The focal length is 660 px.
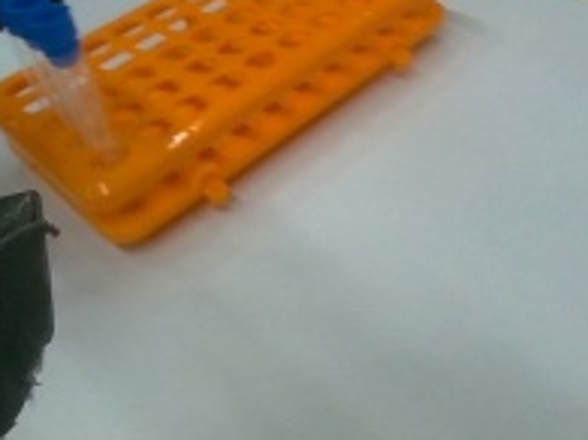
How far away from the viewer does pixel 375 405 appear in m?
0.239

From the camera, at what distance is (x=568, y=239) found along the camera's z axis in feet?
0.909

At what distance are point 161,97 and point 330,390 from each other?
0.157m

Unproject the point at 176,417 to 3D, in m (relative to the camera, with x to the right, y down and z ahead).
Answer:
(-0.044, 0.073, 0.247)

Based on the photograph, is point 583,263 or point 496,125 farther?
point 496,125

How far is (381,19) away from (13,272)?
29.7 centimetres

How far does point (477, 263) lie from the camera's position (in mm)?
275

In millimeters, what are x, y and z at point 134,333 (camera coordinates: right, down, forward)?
(-67, 47, 277)

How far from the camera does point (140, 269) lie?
0.986 ft

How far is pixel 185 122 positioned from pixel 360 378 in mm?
135

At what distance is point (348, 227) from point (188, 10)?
0.533 feet

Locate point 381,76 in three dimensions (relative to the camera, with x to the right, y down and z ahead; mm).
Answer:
(50, -83, 374)

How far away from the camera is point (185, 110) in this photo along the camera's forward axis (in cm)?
30.6

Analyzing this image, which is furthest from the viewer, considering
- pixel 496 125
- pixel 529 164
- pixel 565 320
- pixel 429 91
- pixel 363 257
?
pixel 429 91

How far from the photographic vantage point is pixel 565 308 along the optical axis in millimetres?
254

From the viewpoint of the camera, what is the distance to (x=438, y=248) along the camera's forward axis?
28.4 cm

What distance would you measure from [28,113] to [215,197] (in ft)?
0.341

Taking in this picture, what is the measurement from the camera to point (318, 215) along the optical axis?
0.307 meters

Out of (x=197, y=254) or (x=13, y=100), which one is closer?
(x=197, y=254)

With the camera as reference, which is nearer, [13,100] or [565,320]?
[565,320]

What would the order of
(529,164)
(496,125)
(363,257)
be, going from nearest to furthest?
(363,257) → (529,164) → (496,125)

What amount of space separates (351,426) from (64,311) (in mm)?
137

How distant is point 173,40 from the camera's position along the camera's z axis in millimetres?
344
